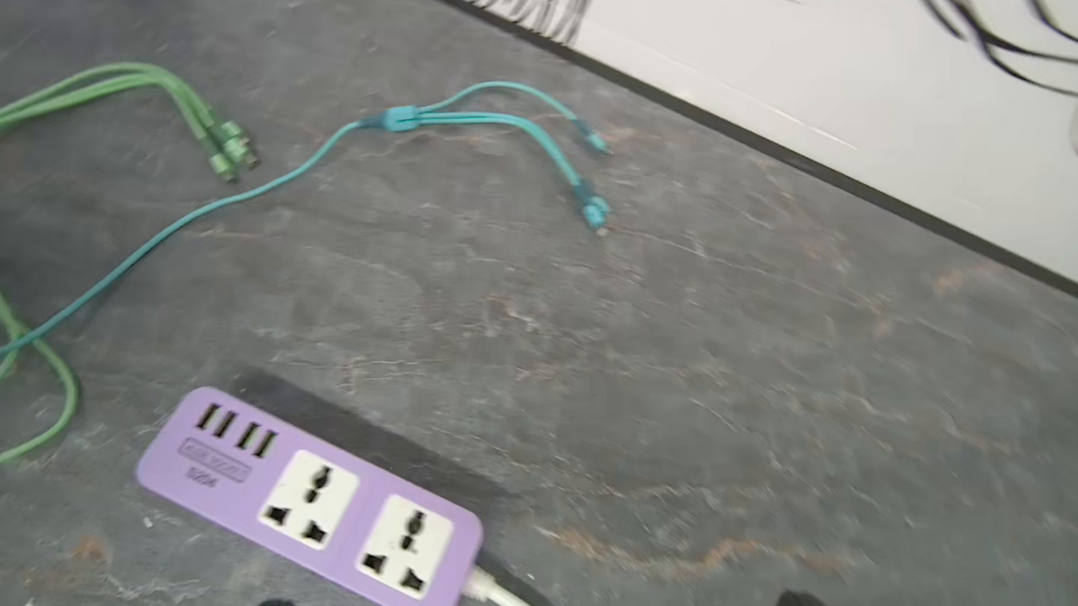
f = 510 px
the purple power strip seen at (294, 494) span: 16 cm
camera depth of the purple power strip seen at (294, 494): 24 cm
